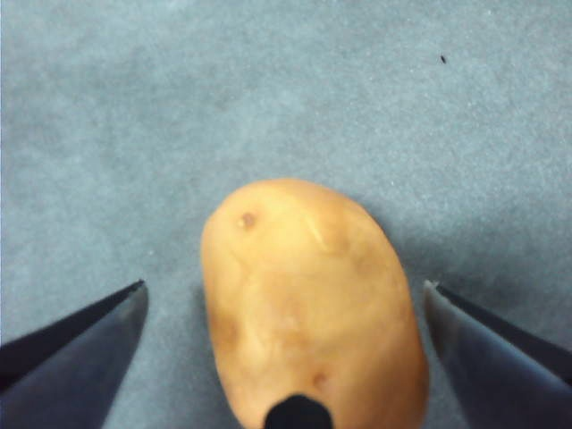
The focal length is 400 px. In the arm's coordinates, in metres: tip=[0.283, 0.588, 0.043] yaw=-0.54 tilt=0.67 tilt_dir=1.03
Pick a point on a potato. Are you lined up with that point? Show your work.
Potato: at (308, 305)
Going straight down, the gripper lands at: (292, 291)
Offset right in the image ≈ 0.004 m
Offset up in the image ≈ -0.006 m
Image right, in the arm's axes = (cos(yaw), sin(yaw)) = (cos(-0.54), sin(-0.54)) = (0.858, -0.514)
Image up, in the arm's axes = (-sin(yaw), cos(yaw)) = (0.514, 0.858)
Move = offset right × image right + offset up × image up = 0.004 × (0.858, -0.514) + (-0.006) × (0.514, 0.858) = (0.000, -0.007) m
New position = tip + move = (0.283, 0.588) + (0.000, -0.007) = (0.283, 0.581) m
Distance to move = √(0.000² + (-0.007)²) = 0.007 m
Lined up (within 0.02 m)? 0.007 < 0.02, so yes
